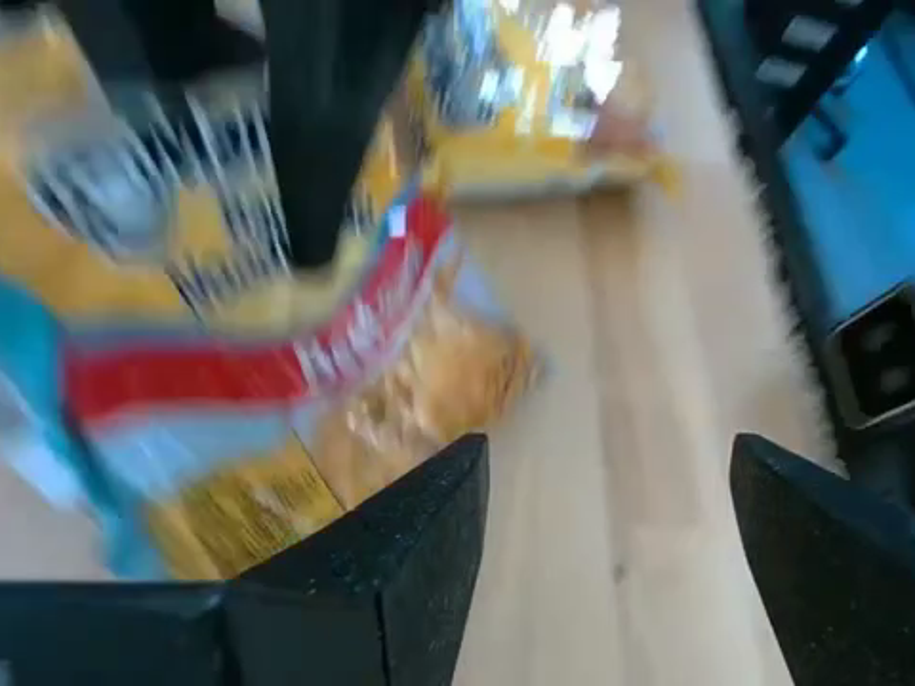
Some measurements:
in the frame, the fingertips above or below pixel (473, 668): above
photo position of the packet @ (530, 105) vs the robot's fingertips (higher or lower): higher
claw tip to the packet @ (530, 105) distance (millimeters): 170
